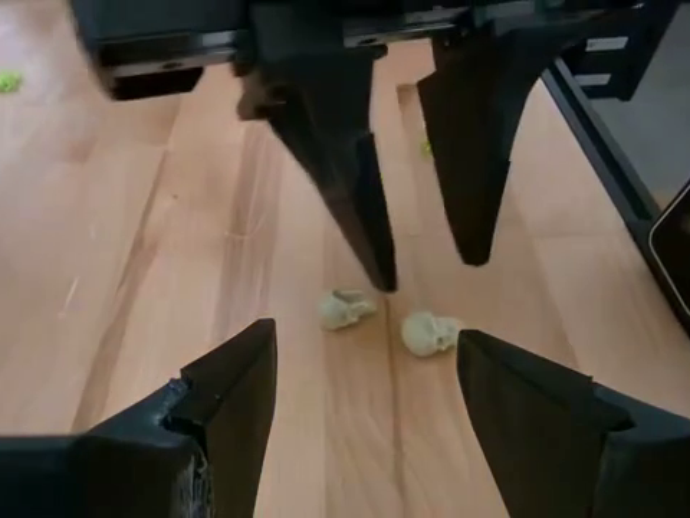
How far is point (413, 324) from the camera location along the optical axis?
188 mm

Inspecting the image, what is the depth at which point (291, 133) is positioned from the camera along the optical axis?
16.2 cm

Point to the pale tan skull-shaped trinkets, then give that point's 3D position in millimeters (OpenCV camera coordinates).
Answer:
(347, 308), at (1, 21, 194)

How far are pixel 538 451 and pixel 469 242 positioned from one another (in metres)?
0.101

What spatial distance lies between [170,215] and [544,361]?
0.202 metres

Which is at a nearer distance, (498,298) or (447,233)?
(498,298)

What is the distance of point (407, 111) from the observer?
0.284 m

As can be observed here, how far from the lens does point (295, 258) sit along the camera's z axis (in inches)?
8.38

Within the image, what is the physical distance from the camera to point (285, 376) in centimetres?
17.6

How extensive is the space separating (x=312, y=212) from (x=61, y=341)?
0.126 metres

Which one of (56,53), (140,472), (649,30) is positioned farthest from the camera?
(649,30)

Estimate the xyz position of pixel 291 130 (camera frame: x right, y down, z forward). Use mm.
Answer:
(-19, -44, 161)

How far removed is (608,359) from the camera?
0.176 meters

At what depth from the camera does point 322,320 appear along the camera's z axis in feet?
0.626

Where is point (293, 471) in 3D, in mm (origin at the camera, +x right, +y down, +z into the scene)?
(-17, 71, 153)

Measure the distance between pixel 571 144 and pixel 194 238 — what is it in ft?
0.675

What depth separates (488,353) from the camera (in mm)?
89

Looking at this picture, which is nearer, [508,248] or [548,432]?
[548,432]
